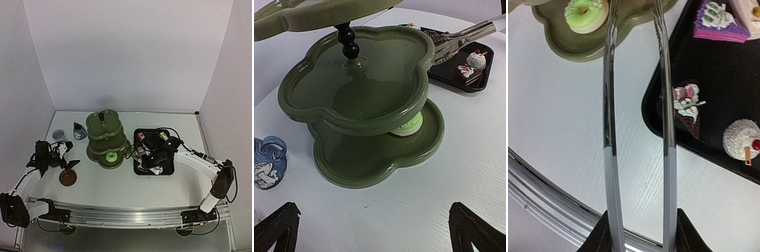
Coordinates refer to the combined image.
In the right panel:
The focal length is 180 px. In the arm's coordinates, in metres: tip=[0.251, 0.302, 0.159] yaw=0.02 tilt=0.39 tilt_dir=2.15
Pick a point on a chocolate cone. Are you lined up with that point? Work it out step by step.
Chocolate cone: at (688, 107)
Spot straight below the gripper: (669, 148)
Gap right in the image ≈ 0.026 m
Gap up in the image ≈ 0.058 m
Image right, in the arm's axes = (cos(yaw), sin(yaw)) = (cos(0.02), sin(0.02)) = (1.000, 0.020)
Image up, in the arm's axes = (-sin(yaw), cos(yaw)) = (-0.020, 1.000)
Move = gap right * image right + gap up * image up = 0.026 * (1.000, 0.020) + 0.058 * (-0.020, 1.000) = (0.025, 0.059) m
Target = tip + move = (0.251, 0.302) + (0.025, 0.059) = (0.276, 0.361) m
Length of the move = sqrt(0.025^2 + 0.059^2) = 0.064 m
Lined up (within 0.02 m)? 0.064 >= 0.02, so no
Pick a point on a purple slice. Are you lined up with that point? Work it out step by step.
Purple slice: at (720, 21)
Spot straight below the gripper: (669, 148)
Gap right in the image ≈ 0.068 m
Gap up in the image ≈ 0.163 m
Image right, in the arm's axes = (cos(yaw), sin(yaw)) = (cos(0.02), sin(0.02)) = (1.000, 0.020)
Image up, in the arm's axes = (-sin(yaw), cos(yaw)) = (-0.020, 1.000)
Move = gap right * image right + gap up * image up = 0.068 * (1.000, 0.020) + 0.163 * (-0.020, 1.000) = (0.065, 0.164) m
Target = tip + move = (0.251, 0.302) + (0.065, 0.164) = (0.316, 0.466) m
Length of the move = sqrt(0.065^2 + 0.164^2) = 0.176 m
Lined up (within 0.02 m)? 0.176 >= 0.02, so no
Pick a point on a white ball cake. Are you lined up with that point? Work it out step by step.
White ball cake: at (743, 138)
Spot straight below the gripper: (669, 148)
Gap right in the image ≈ 0.095 m
Gap up in the image ≈ 0.022 m
Image right, in the arm's axes = (cos(yaw), sin(yaw)) = (cos(0.02), sin(0.02)) = (1.000, 0.020)
Image up, in the arm's axes = (-sin(yaw), cos(yaw)) = (-0.020, 1.000)
Move = gap right * image right + gap up * image up = 0.095 * (1.000, 0.020) + 0.022 * (-0.020, 1.000) = (0.095, 0.024) m
Target = tip + move = (0.251, 0.302) + (0.095, 0.024) = (0.346, 0.326) m
Length of the move = sqrt(0.095^2 + 0.024^2) = 0.098 m
Lined up (within 0.02 m)? 0.098 >= 0.02, so no
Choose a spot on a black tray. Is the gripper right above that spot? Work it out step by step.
Black tray: at (728, 78)
Spot straight below the gripper: (669, 148)
Gap right in the image ≈ 0.082 m
Gap up in the image ≈ 0.097 m
Image right, in the arm's axes = (cos(yaw), sin(yaw)) = (cos(0.02), sin(0.02)) = (1.000, 0.020)
Image up, in the arm's axes = (-sin(yaw), cos(yaw)) = (-0.020, 1.000)
Move = gap right * image right + gap up * image up = 0.082 * (1.000, 0.020) + 0.097 * (-0.020, 1.000) = (0.080, 0.099) m
Target = tip + move = (0.251, 0.302) + (0.080, 0.099) = (0.331, 0.401) m
Length of the move = sqrt(0.080^2 + 0.099^2) = 0.127 m
Lined up (within 0.02 m)? 0.127 >= 0.02, so no
